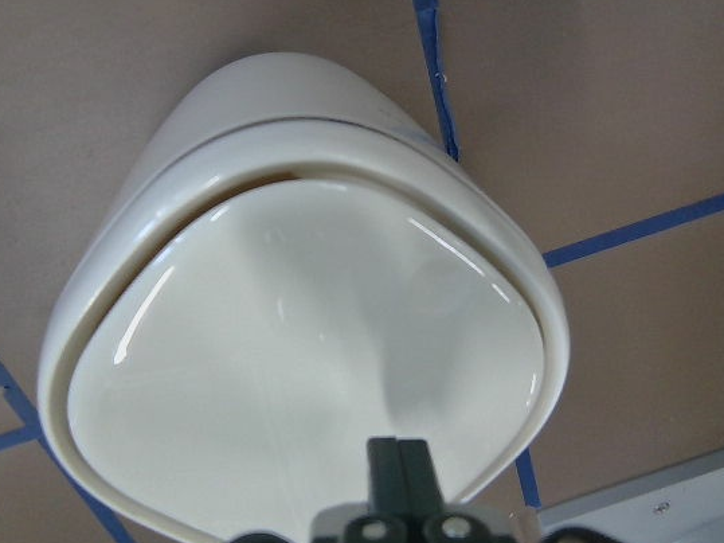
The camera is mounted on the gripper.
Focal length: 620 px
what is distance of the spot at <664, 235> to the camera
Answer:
Approximately 31.9cm.
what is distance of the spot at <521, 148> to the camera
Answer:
Approximately 28.3cm.
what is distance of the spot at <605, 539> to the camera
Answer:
Approximately 11.0cm.
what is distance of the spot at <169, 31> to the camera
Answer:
Approximately 23.6cm.
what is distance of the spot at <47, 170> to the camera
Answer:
Approximately 25.6cm.
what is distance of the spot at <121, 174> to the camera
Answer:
Approximately 26.1cm.
